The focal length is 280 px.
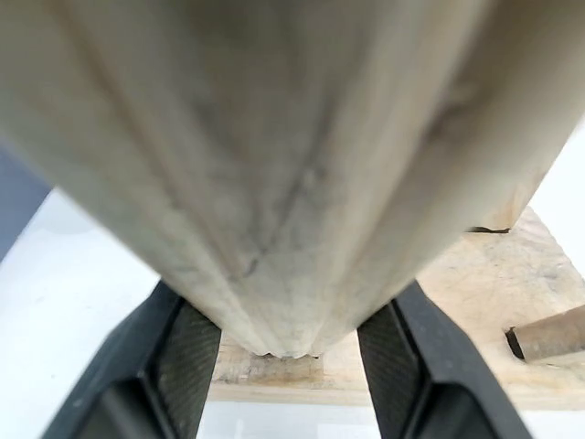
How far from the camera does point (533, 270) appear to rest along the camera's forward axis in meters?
0.173

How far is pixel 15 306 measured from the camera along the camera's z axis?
17.8 cm

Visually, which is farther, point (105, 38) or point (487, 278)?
point (487, 278)

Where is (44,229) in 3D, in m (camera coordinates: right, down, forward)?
(-0.202, -0.005, 0.226)

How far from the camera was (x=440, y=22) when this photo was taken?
1.19 inches

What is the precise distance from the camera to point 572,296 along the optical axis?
161mm

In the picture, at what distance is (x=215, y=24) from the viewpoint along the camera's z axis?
3.0 centimetres

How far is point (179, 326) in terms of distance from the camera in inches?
2.45

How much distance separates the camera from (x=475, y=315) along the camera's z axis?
147 mm

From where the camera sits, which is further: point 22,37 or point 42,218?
point 42,218

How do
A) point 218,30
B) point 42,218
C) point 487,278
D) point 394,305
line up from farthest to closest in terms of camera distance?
point 42,218 > point 487,278 > point 394,305 > point 218,30

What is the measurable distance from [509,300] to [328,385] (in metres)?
0.115

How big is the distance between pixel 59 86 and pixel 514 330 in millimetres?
182

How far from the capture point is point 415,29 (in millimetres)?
30

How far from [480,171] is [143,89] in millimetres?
48

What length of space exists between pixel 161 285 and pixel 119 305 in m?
0.140

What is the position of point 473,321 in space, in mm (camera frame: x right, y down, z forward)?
(95, 45, 145)

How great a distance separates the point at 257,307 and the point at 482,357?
0.160ft

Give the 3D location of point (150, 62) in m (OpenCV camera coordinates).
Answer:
(-0.017, -0.020, 0.033)

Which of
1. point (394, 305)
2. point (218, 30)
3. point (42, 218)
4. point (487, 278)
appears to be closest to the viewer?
point (218, 30)

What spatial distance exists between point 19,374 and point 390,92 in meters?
0.220

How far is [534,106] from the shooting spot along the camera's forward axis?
0.117 feet

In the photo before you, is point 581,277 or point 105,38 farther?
point 581,277
